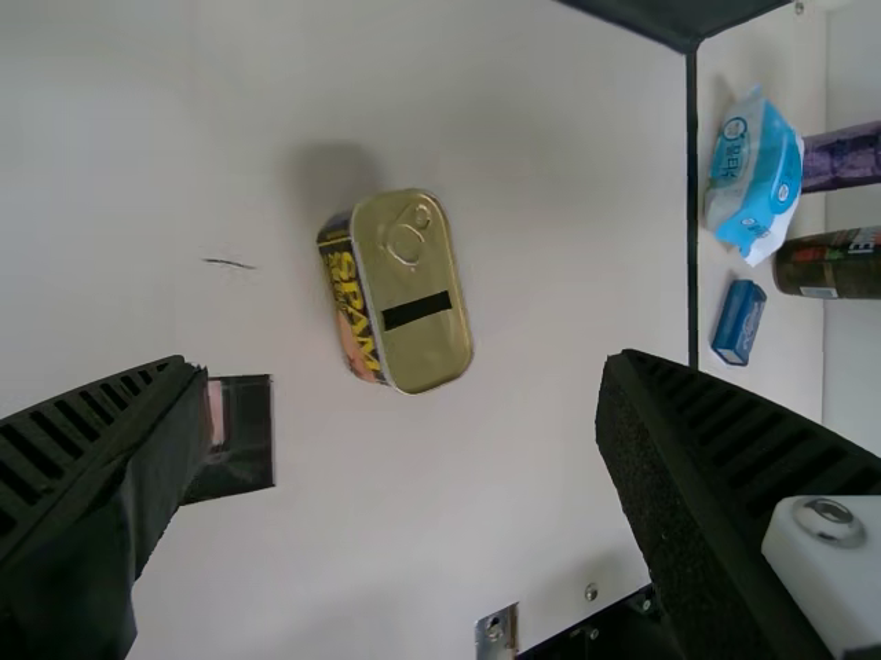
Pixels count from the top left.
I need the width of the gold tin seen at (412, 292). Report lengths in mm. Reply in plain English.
The gold tin seen at (412, 292) has a width of 65 millimeters.
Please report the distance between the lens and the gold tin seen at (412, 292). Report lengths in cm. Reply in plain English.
The gold tin seen at (412, 292) has a depth from the camera of 25.7 centimeters.
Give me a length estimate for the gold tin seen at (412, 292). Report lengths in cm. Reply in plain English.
Measured along its longest side, the gold tin seen at (412, 292) is about 9.6 centimeters.
